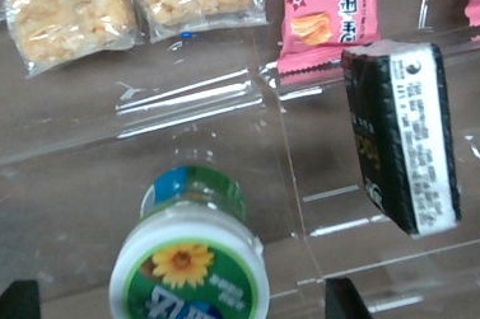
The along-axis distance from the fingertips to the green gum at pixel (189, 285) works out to 8 millimeters.
